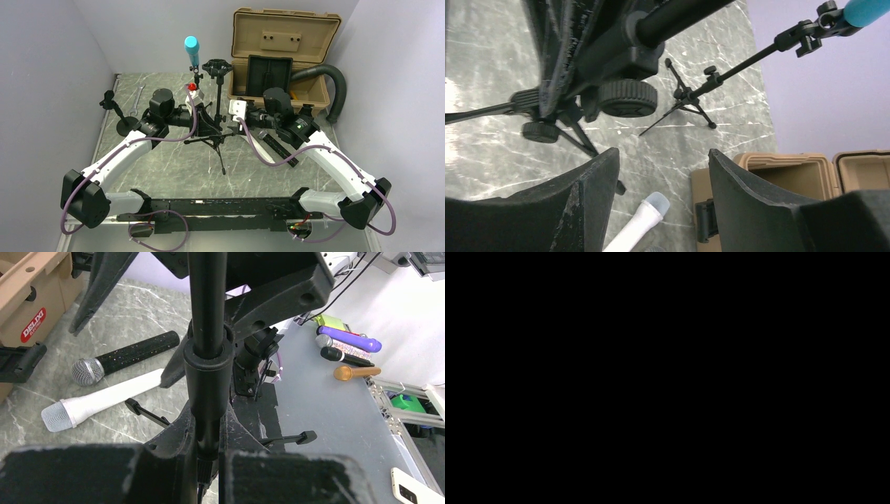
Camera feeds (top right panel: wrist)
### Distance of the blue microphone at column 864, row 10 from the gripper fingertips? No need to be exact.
Right now, the blue microphone at column 864, row 10 is 10 in from the gripper tips.

